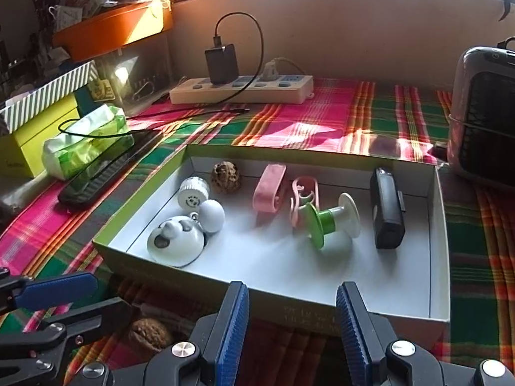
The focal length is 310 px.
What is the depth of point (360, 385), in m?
0.074
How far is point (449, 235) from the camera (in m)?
0.220
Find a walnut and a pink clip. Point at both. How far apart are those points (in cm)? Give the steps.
Walnut: at (226, 179), depth ≈ 26.2 cm
Pink clip: at (267, 190), depth ≈ 24.4 cm
Gap across the image ≈ 3.9 cm
Depth gap = 26.2 − 24.4 = 1.8 cm
Total distance = √(gap across the image² + depth gap²) = √(3.9² + 1.8²) = 4.3 cm
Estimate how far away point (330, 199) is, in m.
0.261
